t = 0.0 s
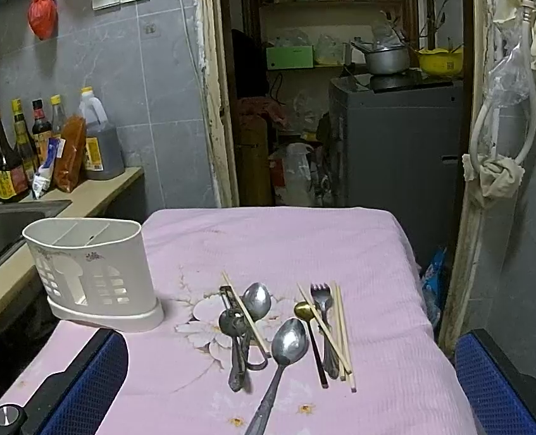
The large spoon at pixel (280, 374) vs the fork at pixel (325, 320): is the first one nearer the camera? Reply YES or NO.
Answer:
YES
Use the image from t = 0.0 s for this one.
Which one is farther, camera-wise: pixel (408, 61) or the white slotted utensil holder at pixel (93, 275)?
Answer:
pixel (408, 61)
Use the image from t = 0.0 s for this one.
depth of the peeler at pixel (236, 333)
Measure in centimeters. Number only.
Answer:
44.3
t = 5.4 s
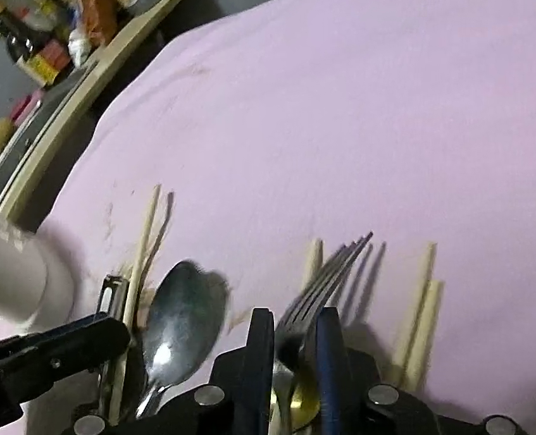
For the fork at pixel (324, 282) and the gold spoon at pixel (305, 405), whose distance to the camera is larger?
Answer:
fork
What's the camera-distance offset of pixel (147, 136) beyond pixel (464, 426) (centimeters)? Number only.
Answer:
21.6
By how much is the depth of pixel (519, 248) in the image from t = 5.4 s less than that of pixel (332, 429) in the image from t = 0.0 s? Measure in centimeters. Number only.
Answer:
19.8
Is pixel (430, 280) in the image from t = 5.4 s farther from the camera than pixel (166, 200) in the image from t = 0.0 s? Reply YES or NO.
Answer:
NO
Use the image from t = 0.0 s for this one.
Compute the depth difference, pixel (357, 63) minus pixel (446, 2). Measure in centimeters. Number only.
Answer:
55.5
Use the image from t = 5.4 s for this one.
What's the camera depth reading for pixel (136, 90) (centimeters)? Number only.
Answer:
36.5
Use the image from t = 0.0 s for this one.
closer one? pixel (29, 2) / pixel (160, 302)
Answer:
pixel (160, 302)
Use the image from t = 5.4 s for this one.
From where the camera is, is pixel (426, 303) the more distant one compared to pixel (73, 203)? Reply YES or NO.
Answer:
NO
